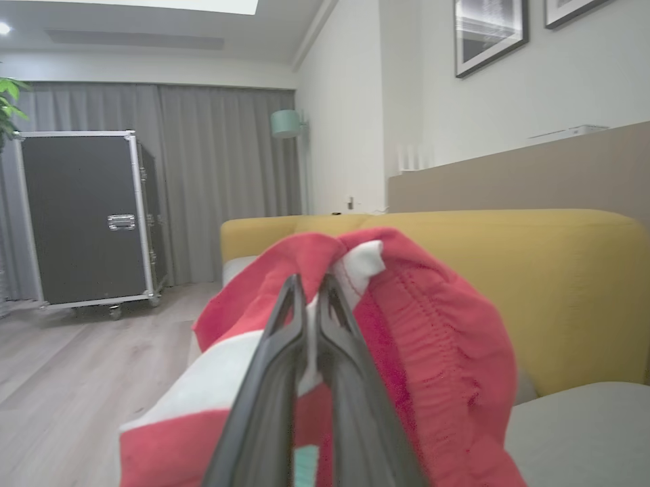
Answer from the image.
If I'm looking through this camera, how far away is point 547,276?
Approximately 750 mm
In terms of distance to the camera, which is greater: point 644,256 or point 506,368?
Point 644,256
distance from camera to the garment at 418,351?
Approximately 108 mm
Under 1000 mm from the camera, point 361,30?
No
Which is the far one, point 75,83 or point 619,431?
Point 75,83
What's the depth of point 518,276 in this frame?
Approximately 813 mm
